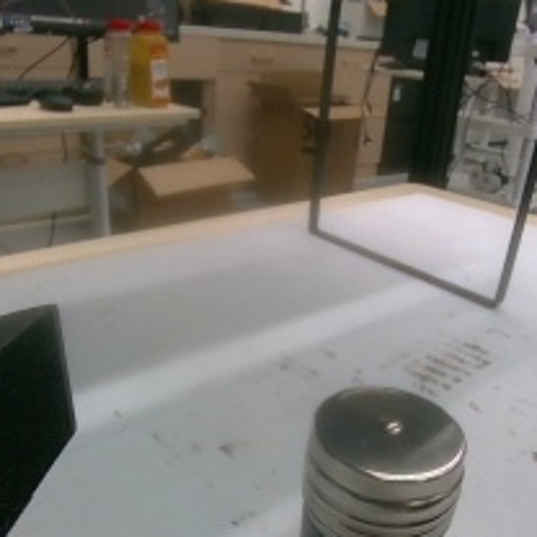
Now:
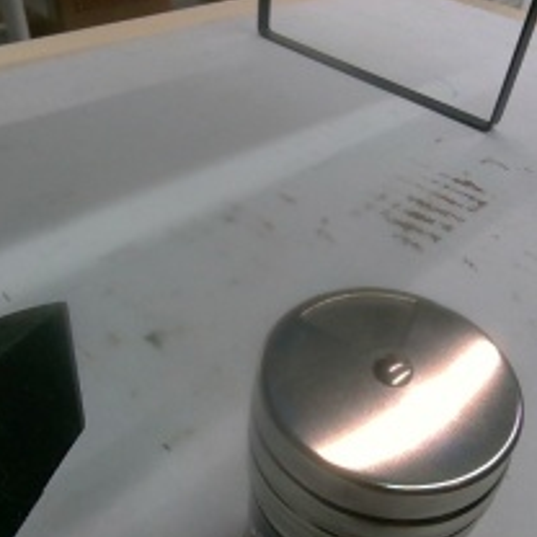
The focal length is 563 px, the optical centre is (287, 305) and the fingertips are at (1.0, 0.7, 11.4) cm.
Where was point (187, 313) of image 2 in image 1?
[251, 432]
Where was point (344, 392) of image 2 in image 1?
[363, 435]
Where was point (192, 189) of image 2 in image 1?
[255, 344]
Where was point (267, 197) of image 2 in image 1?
[313, 352]
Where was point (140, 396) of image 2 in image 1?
[216, 487]
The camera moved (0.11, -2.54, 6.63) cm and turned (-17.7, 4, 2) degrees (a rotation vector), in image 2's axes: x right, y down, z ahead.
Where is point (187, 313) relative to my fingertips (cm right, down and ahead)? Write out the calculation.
In image 1: (251, 432)
Lens distortion: small
With the camera's turn undone = (251, 432) rotated by (17.7, -4, -2) degrees = (214, 258)
Parallax in y = 258 - 313 = -55 px
Pixels from centre = 258 - 305 = -47 px
Depth = (focal length * move down - pixels from centre * move ahead) / parallax = (563 * (-2.54) - (-47) * 6.63) / (-55) = (-1430.02 - (-311.61)) / (-55) = -1118.41 / (-55) = 20.3 cm
Right of the camera = (x - centre x) * depth / focal length = (187 - 287) * 20.3 / 563 = -3.6 cm
Down from the camera = (y - centre y) * depth / focal length = (313 - 305) * 20.3 / 563 = 0.3 cm
From the fingertips = (right, down, depth) - fingertips = (-3.6, 0.3, 20.3) - (1.0, 0.7, 11.4) = (-4.6, -0.4, 8.9) cm
Would the fingertips close on that exact spot? no
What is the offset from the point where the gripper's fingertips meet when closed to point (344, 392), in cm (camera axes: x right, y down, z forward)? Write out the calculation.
In image 1: (363, 435)
Lens distortion: small
With the camera's turn undone = (363, 435) rotated by (17.7, -4, -2) degrees = (323, 256)
Parallax in y = 256 - 392 = -136 px
Pixels from centre = 256 - 305 = -49 px
Depth = (focal length * move down - pixels from centre * move ahead) / parallax = (563 * (-2.54) - (-49) * 6.63) / (-136) = (-1430.02 - (-324.87)) / (-136) = -1105.15 / (-136) = 8.1 cm
Right of the camera = (x - centre x) * depth / focal length = (344 - 287) * 8.1 / 563 = 0.8 cm
Down from the camera = (y - centre y) * depth / focal length = (392 - 305) * 8.1 / 563 = 1.3 cm
From the fingertips = (right, down, depth) - fingertips = (0.8, 1.3, 8.1) - (1.0, 0.7, 11.4) = (-0.2, 0.6, -3.3) cm
Would the fingertips close on that exact spot? maybe
